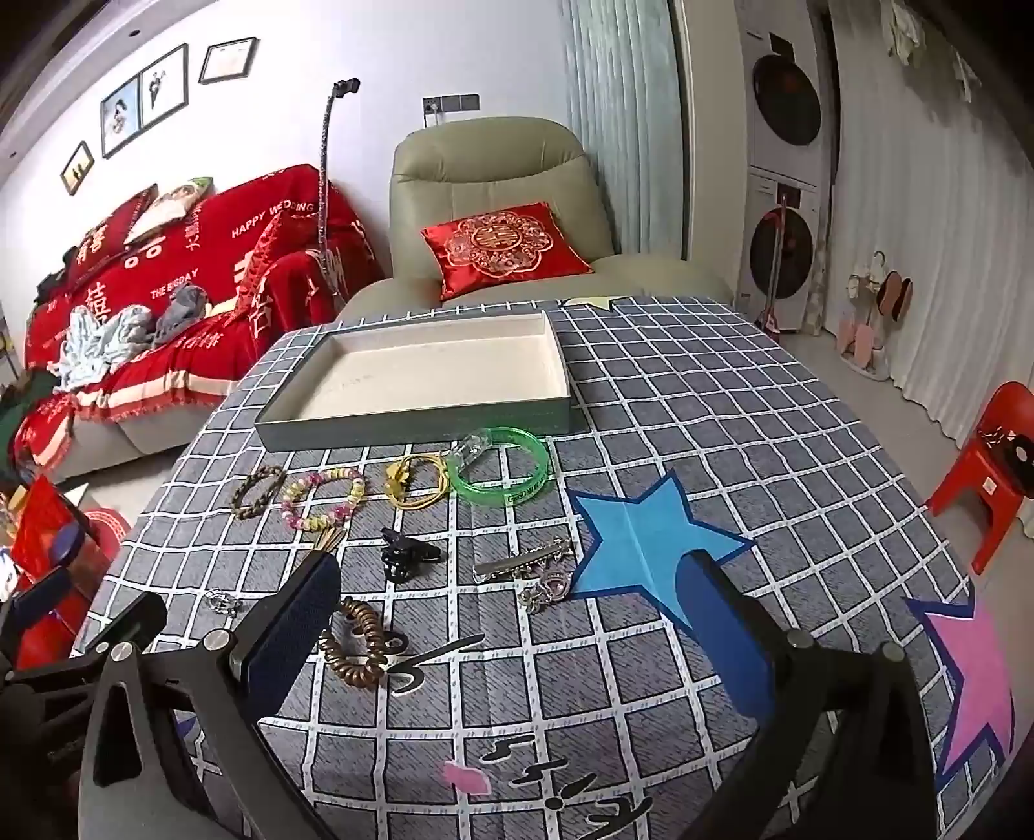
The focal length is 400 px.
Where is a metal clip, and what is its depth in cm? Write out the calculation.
Pixel: (518, 564)
Opposite edges: (474, 578), (571, 548)
Size in the image = sqrt((571 - 474)^2 + (578 - 548)^2) = 102 px
Real size ≈ 6.1 cm
Distance from the camera = focal length * real size / size in the image = 400 * 6.1 / 102 = 23.9 cm
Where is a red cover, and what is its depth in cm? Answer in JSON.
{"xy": [518, 243], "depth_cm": 101.5}
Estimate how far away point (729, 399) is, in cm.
35.5
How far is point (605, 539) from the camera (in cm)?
24.2
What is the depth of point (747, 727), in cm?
13.3
